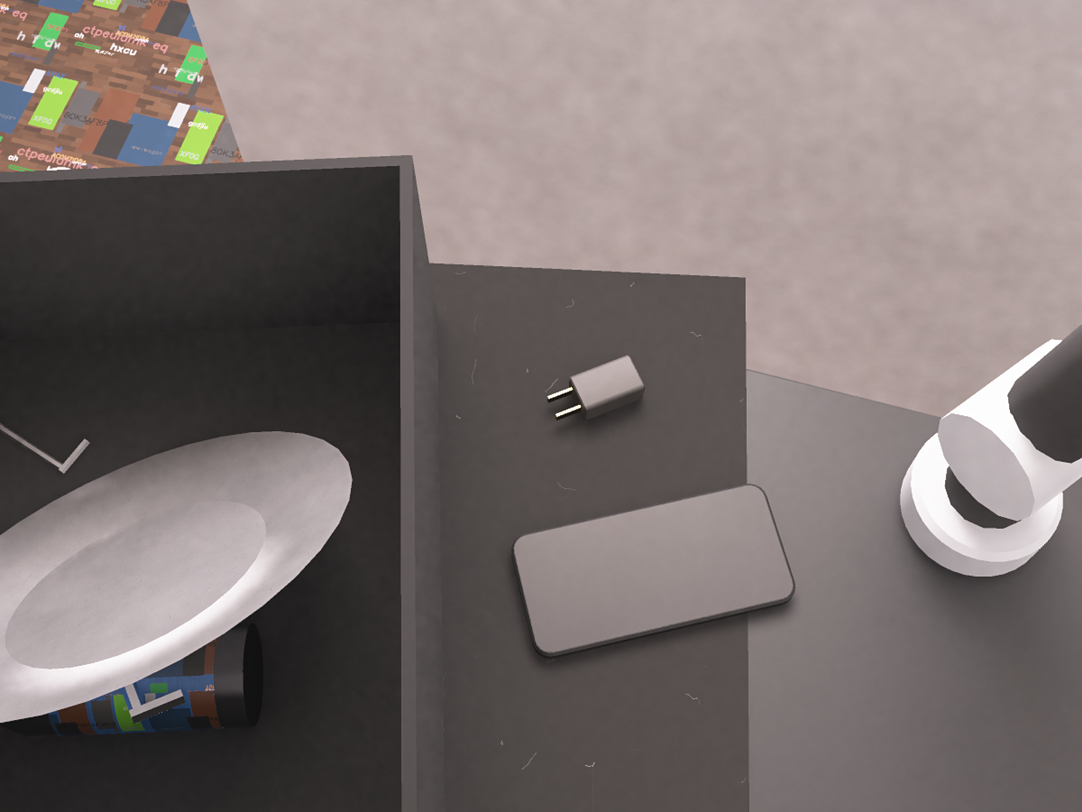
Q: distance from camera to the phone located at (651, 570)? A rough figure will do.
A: In this image, the depth of the phone located at (651, 570) is roughly 78 centimeters.
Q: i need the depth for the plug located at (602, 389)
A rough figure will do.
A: Measured from the camera, the plug located at (602, 389) is 82 centimeters away.
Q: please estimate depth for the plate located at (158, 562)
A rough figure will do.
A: Relative to the camera, the plate located at (158, 562) sits at a depth of 72 centimeters.
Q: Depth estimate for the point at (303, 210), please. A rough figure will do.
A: Along the camera's viewing axis, the point at (303, 210) is 73 centimeters out.
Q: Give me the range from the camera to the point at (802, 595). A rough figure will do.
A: Relative to the camera, the point at (802, 595) sits at a depth of 78 centimeters.
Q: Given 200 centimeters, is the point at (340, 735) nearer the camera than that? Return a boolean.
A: true
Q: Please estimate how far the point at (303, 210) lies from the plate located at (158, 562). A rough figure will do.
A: Measured in 3D, the distance from the point at (303, 210) to the plate located at (158, 562) is 20 centimeters.
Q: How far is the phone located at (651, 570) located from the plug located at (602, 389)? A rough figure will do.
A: A straight line from the phone located at (651, 570) to the plug located at (602, 389) would be 11 centimeters long.
